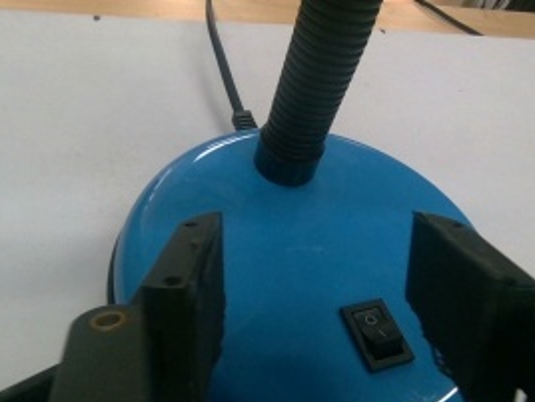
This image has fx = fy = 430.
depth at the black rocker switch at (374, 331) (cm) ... 12.7
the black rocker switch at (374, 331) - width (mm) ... 13
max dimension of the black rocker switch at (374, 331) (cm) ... 1.9
